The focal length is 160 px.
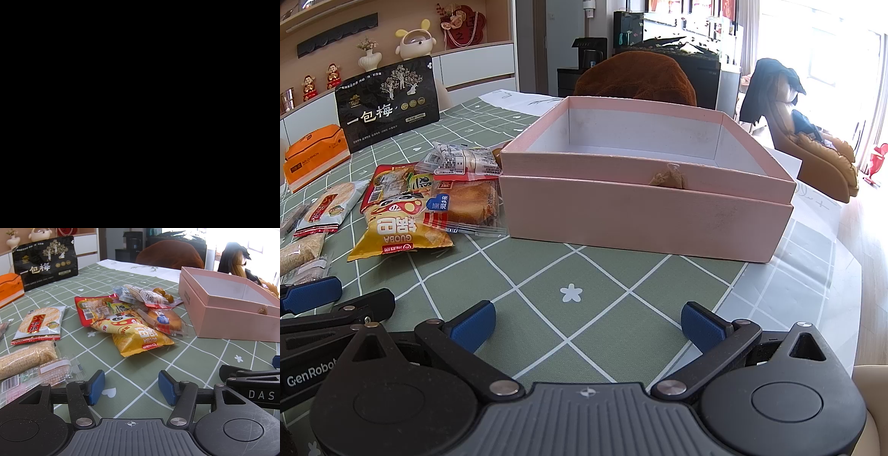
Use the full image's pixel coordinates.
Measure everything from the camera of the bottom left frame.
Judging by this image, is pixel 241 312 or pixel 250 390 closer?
pixel 250 390

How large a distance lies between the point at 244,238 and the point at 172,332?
4.783 metres

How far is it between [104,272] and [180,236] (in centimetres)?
191.4

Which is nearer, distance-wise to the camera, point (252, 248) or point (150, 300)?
point (150, 300)

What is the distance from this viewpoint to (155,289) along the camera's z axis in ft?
1.096

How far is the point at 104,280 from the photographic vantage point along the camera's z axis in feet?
1.473

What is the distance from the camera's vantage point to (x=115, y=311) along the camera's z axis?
25.7 centimetres

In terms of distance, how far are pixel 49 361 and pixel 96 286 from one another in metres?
0.292

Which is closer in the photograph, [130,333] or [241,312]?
[130,333]

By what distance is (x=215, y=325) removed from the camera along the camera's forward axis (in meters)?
0.215

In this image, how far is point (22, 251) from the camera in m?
0.355

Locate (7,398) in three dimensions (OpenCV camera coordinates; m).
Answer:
(-0.149, 0.067, 0.127)

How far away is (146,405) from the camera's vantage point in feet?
0.468

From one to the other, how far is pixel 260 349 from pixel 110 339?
24.3 cm

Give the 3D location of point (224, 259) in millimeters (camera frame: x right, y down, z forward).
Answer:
(1079, -1024, 1624)

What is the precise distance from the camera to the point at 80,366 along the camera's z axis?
17.9 cm

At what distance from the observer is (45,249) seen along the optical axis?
40.8 centimetres

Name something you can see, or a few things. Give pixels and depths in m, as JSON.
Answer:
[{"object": "yellow Guoba bag", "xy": [139, 336], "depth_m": 0.177}, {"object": "sesame bar", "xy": [21, 361], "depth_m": 0.154}, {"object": "rice cracker pack", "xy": [39, 324], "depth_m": 0.217}, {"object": "green checked tablecloth", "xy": [143, 366], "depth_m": 0.183}, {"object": "black standing bag", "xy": [45, 261], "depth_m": 0.429}, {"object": "wrapped bun", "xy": [165, 321], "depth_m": 0.212}]
